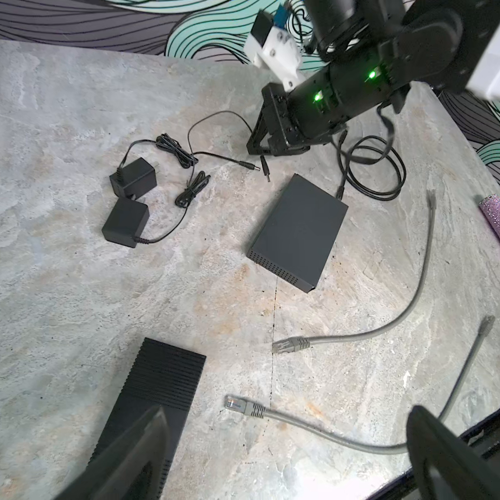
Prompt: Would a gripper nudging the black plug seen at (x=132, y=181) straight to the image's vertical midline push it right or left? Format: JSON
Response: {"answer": "right"}

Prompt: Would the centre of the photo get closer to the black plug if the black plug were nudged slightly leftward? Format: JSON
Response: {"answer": "no"}

